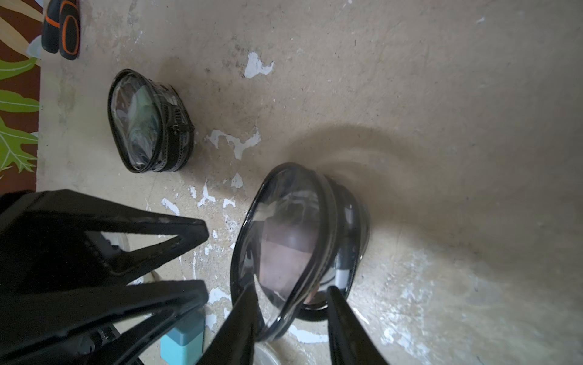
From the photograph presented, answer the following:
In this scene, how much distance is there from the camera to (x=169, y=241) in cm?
13.4

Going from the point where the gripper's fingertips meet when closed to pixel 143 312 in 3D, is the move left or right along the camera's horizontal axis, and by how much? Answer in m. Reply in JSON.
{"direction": "left", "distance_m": 0.062}

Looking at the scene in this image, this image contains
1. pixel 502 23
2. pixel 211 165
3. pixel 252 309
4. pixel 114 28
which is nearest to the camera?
pixel 252 309

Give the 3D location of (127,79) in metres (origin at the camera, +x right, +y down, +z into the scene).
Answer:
(-0.167, -0.097, 0.209)

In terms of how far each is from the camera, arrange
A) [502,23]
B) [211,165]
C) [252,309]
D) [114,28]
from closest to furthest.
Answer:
[252,309]
[502,23]
[211,165]
[114,28]

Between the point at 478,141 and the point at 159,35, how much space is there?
32.1 cm

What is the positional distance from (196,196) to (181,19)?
0.181 meters

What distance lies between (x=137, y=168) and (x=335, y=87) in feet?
0.670

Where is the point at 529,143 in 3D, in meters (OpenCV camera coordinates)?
(0.124, -0.019, 0.106)

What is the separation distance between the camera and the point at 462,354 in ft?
0.398

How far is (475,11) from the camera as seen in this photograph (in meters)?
0.113

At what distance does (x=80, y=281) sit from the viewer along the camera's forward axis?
12.2cm

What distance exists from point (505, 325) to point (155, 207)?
327mm

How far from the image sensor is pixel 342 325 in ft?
0.230

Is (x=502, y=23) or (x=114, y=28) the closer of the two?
(x=502, y=23)

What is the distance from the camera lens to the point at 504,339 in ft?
0.370

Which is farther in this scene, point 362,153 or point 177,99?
point 177,99

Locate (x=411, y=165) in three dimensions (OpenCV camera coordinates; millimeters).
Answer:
(77, -10, 130)

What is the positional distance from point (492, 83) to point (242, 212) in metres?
0.192

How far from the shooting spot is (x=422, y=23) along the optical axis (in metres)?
0.125

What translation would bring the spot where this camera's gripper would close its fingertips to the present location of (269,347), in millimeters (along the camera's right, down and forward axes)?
(-19, 89, 89)

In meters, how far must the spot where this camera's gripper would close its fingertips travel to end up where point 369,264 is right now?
0.073

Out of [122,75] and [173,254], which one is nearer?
[173,254]

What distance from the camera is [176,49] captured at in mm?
228

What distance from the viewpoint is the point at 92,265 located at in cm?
12.0

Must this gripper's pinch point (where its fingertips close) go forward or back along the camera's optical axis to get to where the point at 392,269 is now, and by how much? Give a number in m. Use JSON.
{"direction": "forward", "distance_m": 0.042}

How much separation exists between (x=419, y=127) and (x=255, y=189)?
13.2 cm
